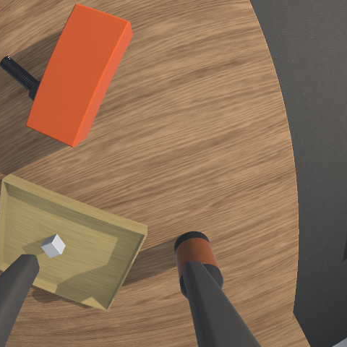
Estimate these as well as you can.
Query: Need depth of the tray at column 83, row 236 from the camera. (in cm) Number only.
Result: 28
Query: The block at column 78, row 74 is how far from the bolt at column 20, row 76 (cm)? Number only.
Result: 9
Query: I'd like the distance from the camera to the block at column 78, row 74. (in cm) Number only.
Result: 18
